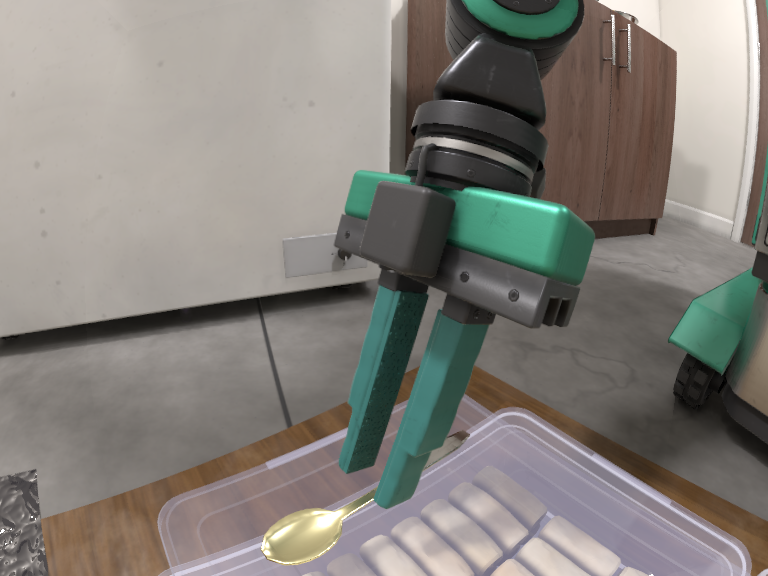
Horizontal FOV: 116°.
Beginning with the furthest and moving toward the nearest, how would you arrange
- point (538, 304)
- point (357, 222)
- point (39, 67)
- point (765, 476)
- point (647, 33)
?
point (647, 33) → point (39, 67) → point (765, 476) → point (357, 222) → point (538, 304)

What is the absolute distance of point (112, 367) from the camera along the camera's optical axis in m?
0.480

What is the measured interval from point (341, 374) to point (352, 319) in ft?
0.521

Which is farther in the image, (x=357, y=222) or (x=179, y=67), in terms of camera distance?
(x=179, y=67)

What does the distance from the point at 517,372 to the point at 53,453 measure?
24.79 inches

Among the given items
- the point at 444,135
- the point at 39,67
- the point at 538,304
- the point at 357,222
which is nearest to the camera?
the point at 538,304

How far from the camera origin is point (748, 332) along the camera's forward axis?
0.301 metres

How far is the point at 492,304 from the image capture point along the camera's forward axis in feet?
0.473

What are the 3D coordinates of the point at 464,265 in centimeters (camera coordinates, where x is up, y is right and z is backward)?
(0.9, 3.3, -15.5)

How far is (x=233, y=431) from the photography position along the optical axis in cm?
39.4

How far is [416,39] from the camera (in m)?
1.030

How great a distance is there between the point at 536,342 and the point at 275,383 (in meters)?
0.408

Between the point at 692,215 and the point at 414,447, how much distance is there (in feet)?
7.613

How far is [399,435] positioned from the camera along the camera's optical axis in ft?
0.615

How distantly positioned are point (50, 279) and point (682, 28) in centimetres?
285.0

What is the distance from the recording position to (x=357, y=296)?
739 mm

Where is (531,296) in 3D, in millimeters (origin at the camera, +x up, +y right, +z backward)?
(-3, 54, -133)

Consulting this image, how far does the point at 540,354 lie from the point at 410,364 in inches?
8.11

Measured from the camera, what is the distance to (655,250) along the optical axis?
1116 mm

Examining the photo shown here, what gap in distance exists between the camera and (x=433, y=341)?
17.6cm

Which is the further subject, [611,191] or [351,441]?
[611,191]

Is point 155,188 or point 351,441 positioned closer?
point 351,441

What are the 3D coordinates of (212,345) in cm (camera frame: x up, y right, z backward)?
(-9.2, -27.3, -56.0)
